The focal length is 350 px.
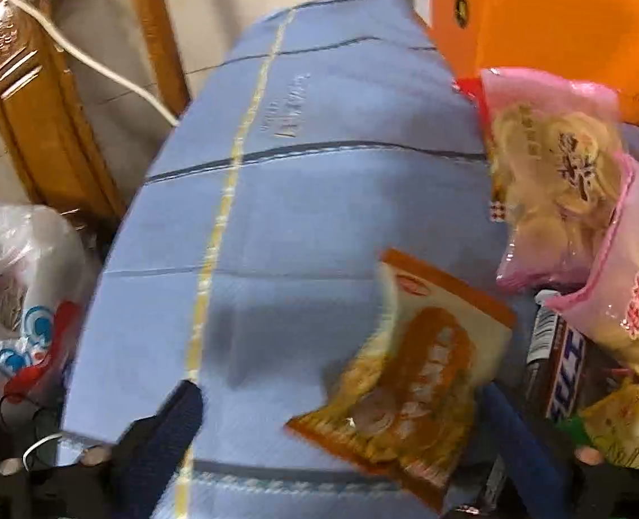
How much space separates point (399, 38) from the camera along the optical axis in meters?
0.275

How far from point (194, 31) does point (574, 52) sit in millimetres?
494

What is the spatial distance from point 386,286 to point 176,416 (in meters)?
0.080

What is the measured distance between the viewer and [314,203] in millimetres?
170

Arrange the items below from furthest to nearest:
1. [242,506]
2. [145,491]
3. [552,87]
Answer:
[552,87] > [242,506] > [145,491]

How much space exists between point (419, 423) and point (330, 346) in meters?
0.046

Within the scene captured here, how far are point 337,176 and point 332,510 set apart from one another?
0.499ft

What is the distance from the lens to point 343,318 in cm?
13.5

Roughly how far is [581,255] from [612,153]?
62 mm

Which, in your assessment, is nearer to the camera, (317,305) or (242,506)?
(242,506)

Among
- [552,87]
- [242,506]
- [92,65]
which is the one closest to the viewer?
[242,506]

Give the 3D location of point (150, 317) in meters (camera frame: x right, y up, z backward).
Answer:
(-0.081, -0.026, -0.150)

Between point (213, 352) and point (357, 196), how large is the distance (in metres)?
0.099

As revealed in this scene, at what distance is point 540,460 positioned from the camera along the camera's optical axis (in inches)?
2.40

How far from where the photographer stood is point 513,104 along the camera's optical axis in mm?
130

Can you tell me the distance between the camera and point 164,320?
14.7 cm

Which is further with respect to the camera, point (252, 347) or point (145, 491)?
point (252, 347)

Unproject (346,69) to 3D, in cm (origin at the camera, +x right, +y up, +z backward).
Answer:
(1.9, 15.1, -24.6)

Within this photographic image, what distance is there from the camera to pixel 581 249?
0.366 ft

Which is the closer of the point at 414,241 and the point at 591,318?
the point at 591,318

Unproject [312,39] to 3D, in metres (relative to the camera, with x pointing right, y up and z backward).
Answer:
(-0.010, 0.218, -0.295)

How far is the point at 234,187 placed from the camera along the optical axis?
18.6 cm

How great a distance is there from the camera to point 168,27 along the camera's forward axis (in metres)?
0.281
